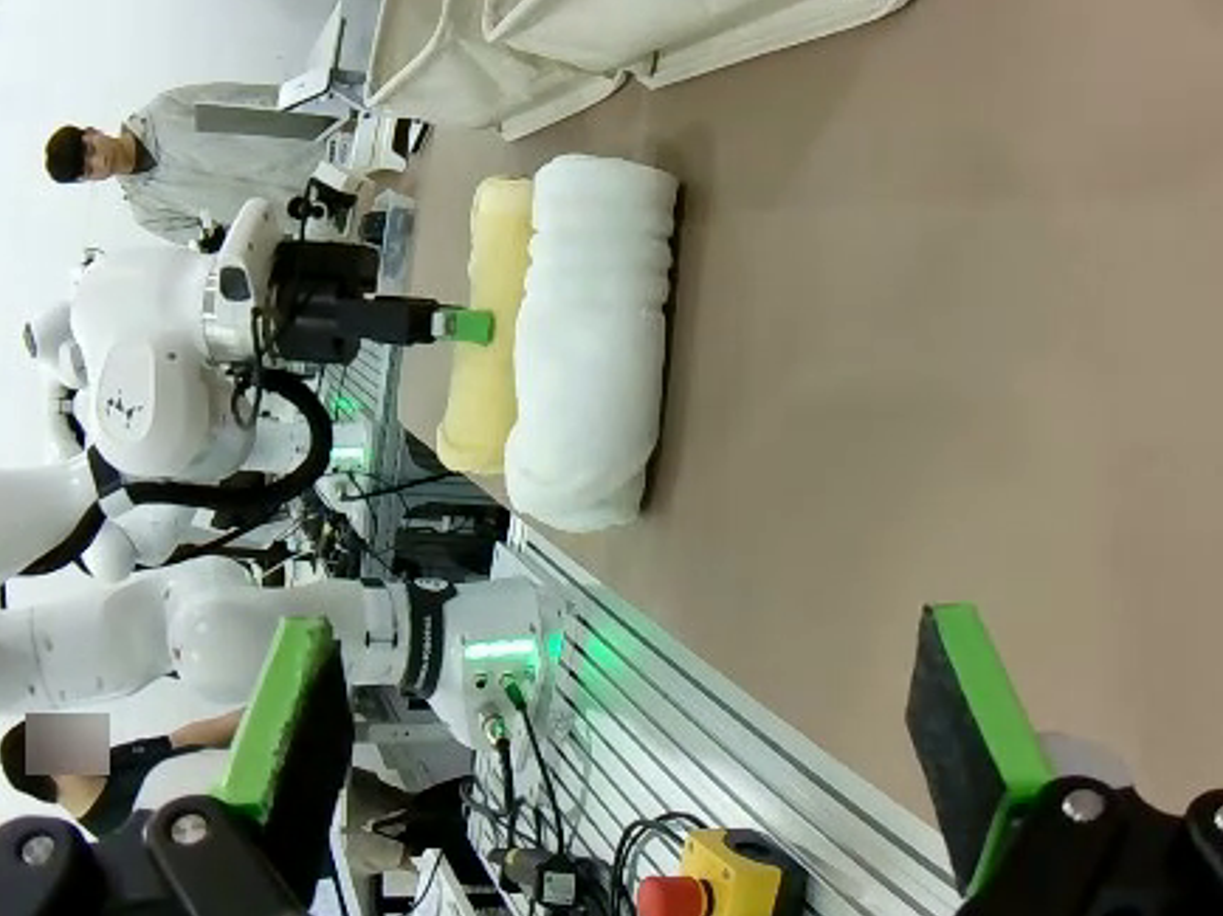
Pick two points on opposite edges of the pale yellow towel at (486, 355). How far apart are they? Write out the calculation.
Real size ≈ 20.8 cm
Edges: (469, 472), (514, 177)
Size in the image = sqrt((514 - 469)^2 + (472 - 177)^2) = 298 px
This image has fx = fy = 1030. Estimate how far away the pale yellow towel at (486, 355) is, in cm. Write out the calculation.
Depth = focal length * real size / size in the image = 1030 * 20.8 / 298 = 71.9 cm
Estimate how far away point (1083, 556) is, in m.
0.310
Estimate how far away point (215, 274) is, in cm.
67.7
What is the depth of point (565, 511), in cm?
57.0
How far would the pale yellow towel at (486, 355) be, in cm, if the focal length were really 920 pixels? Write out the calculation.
Depth = focal length * real size / size in the image = 920 * 20.8 / 298 = 64.2 cm
